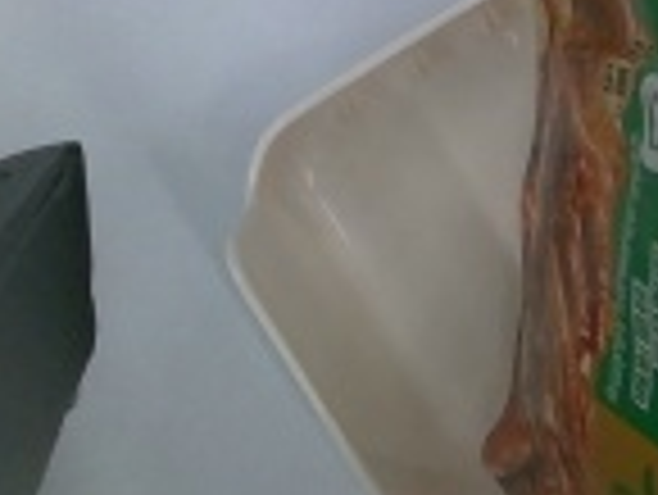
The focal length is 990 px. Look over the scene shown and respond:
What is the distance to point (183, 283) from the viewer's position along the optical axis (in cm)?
33.5

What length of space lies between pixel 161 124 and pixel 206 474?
12.1 cm

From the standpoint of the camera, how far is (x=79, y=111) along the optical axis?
1.063 ft

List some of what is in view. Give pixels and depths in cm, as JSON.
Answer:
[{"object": "tray", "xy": [369, 261], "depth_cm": 32.8}]

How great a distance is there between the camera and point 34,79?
1.058 ft

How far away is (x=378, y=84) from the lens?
31.3 cm

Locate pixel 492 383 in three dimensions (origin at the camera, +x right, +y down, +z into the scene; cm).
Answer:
(5.4, 4.4, 33.5)

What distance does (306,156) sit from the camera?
0.32m

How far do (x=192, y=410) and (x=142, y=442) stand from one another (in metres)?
0.02

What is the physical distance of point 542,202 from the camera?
0.29 metres

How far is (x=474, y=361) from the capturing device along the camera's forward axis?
1.094 ft

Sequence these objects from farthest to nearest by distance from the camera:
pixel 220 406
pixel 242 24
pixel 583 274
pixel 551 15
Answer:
pixel 220 406 > pixel 242 24 > pixel 551 15 > pixel 583 274

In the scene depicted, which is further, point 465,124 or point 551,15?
point 465,124

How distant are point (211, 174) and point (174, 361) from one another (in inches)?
2.57

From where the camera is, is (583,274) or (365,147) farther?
(365,147)

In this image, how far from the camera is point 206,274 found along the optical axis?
0.33m

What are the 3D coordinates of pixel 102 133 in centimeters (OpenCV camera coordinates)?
(-7.5, -3.8, 32.5)

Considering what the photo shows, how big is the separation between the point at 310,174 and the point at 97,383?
0.340 ft
